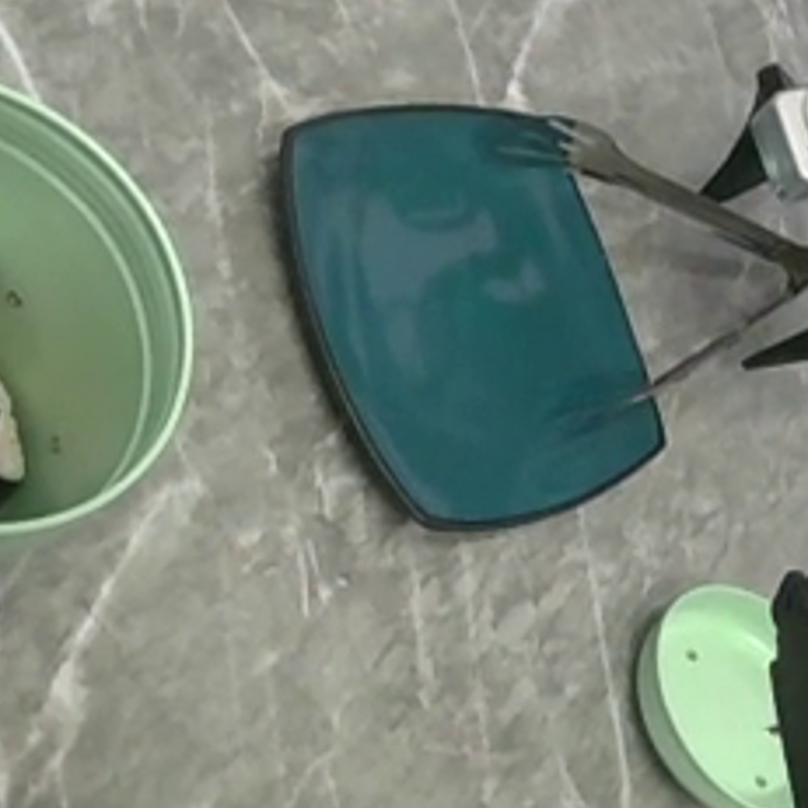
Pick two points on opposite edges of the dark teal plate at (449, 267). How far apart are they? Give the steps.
Real size ≈ 18.5 cm
Opposite edges: (392, 110), (536, 519)
Size in the image = √((536 - 392)² + (519 - 110)²) = 434 px
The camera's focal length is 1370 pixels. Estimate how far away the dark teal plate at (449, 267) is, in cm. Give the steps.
Distance = focal length · real size / size in the image = 1370 · 18.5 / 434 = 58.4 cm
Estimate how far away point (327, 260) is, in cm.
54.1
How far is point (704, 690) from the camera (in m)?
0.630
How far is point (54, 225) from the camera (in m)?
0.340
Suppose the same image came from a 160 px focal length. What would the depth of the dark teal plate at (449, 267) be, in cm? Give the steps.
Distance = focal length · real size / size in the image = 160 · 18.5 / 434 = 6.8 cm
